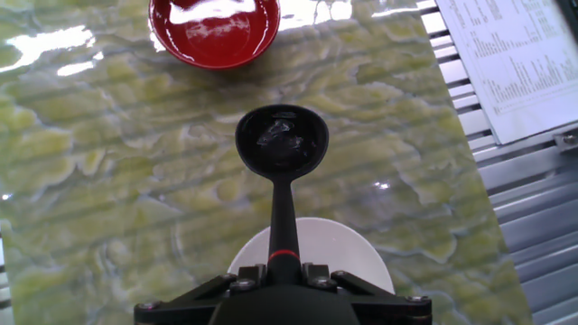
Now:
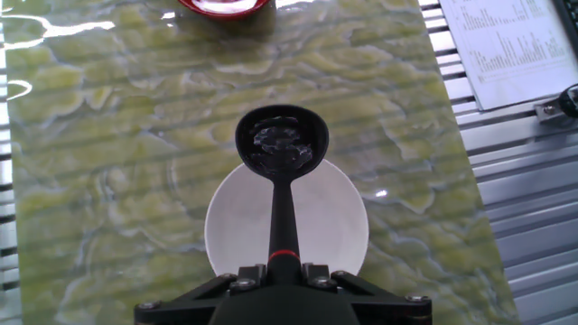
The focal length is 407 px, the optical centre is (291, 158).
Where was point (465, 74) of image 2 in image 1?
[480, 106]
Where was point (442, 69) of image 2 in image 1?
[455, 102]
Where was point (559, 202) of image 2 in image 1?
out of view
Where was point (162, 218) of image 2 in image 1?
[169, 291]
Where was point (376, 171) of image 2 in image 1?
[393, 220]
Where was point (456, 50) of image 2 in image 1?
[468, 80]
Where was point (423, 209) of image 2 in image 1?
[445, 258]
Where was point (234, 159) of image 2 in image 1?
[242, 218]
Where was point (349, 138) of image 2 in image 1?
[362, 186]
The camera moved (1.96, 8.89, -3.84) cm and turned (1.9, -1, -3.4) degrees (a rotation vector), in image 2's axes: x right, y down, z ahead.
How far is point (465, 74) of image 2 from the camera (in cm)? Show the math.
In image 1: (480, 106)
Lens distortion: small
With the camera's turn undone = (480, 106) rotated by (-1.9, 1, 3.4) degrees = (490, 131)
Shift in y = 131 - 74 = 57 px
Pixels from centre = 131 - 158 = -27 px
Depth = (focal length · move down - pixels from centre · move ahead) / shift = (407 · 8.89 - (-27) · (-3.84)) / 57 = (3618.23 - 103.68) / 57 = 3514.55 / 57 = 61.7 cm
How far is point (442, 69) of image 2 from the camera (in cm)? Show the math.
In image 1: (455, 102)
Lens distortion: small
With the camera's turn undone = (455, 102) rotated by (-1.9, 1, 3.4) degrees = (465, 125)
Shift in y = 125 - 69 = 56 px
Pixels from centre = 125 - 158 = -33 px
Depth = (focal length · move down - pixels from centre · move ahead) / shift = (407 · 8.89 - (-33) · (-3.84)) / 56 = (3618.23 - 126.72) / 56 = 3491.51 / 56 = 62.3 cm
